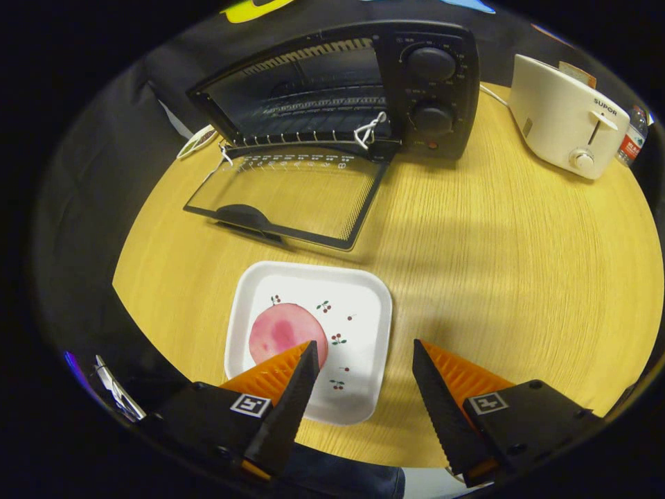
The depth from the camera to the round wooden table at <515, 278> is 15 cm.
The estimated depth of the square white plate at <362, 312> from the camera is 19 cm.
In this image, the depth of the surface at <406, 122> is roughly 18 cm.
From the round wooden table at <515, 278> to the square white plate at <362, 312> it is 14 cm.
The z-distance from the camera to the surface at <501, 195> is 18 cm.
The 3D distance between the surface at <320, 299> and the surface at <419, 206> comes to 14 cm.
